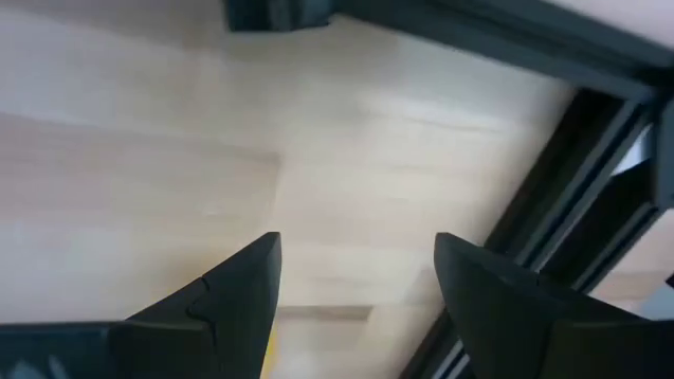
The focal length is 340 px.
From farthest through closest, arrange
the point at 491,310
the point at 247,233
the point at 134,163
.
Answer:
the point at 247,233 → the point at 134,163 → the point at 491,310

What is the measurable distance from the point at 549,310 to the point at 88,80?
13.8 cm

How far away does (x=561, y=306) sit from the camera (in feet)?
0.204

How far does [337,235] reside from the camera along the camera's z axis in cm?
16.5

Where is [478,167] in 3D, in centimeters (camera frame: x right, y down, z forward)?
(6.6, -1.0, 16.0)

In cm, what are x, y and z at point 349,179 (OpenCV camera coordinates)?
(0.5, -0.4, 14.8)

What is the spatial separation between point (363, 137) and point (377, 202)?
0.114 feet

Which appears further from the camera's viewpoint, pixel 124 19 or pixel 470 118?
pixel 470 118

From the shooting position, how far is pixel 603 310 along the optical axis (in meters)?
0.061

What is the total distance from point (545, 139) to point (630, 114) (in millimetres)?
31

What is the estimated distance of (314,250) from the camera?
0.166 meters

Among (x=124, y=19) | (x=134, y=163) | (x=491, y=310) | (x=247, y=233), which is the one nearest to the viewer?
(x=491, y=310)

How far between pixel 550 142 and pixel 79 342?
0.579ft

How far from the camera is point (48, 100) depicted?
0.355 feet

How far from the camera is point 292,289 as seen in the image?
17.8cm

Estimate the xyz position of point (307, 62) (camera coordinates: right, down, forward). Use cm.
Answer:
(-1.0, -4.4, 11.9)

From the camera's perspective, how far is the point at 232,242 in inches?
6.05

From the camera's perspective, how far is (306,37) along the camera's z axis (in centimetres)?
11.5

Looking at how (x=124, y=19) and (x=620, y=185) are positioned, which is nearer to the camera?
(x=124, y=19)

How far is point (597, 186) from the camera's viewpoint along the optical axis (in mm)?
147

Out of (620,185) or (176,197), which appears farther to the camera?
(620,185)

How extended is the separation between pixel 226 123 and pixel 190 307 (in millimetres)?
79

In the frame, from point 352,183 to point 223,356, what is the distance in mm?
98
